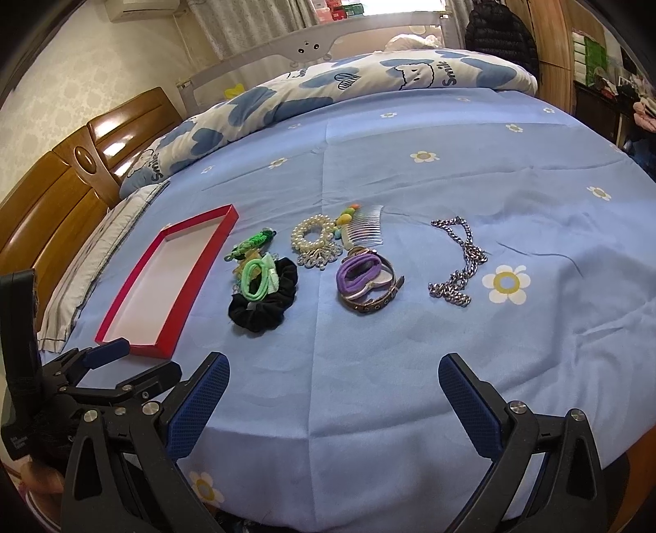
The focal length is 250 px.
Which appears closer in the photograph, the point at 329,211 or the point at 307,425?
the point at 307,425

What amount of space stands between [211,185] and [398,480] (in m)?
0.71

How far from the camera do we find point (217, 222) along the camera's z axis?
1.408 feet

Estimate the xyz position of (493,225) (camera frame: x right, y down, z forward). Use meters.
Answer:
(0.184, -0.065, 0.245)

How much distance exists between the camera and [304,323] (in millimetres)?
230

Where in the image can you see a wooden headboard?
[61, 180]

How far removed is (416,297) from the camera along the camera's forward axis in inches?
8.52

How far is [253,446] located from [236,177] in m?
0.59

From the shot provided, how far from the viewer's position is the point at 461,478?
0.11 m

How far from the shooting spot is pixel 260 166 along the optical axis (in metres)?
0.56

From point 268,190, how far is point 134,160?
121.0 centimetres

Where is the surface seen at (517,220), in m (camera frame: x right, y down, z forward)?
(0.220, -0.074, 0.238)

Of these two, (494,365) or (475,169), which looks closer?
(494,365)

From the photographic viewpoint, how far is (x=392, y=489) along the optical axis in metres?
0.12

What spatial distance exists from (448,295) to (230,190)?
0.51 metres

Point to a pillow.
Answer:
(98, 258)

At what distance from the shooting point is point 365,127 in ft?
1.80

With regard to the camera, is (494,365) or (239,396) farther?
(239,396)

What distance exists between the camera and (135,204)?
0.68 metres
